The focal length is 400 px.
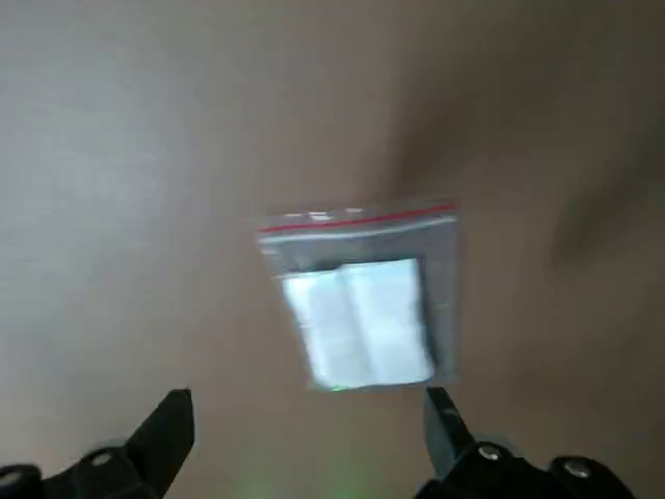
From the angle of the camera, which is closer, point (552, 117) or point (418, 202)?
point (552, 117)

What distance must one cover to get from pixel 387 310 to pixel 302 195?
0.256 ft

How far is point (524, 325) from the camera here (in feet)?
0.710

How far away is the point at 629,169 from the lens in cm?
16.1

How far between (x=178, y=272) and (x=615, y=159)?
8.31 inches

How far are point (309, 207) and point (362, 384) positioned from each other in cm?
12.7

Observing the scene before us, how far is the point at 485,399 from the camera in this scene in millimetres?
257

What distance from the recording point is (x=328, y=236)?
194mm

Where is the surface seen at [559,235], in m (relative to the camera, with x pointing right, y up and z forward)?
(0.103, 0.007, 0.182)

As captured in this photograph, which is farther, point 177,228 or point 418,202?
point 177,228

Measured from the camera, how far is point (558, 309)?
20.7 cm

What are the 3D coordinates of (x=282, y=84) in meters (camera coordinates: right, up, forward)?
(-0.020, 0.064, 0.155)

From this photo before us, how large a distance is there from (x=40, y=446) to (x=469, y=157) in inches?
16.81

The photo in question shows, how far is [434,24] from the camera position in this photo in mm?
138

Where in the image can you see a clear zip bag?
(360,303)

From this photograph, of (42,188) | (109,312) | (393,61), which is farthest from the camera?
(109,312)

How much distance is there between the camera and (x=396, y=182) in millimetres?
174

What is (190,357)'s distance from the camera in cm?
26.0
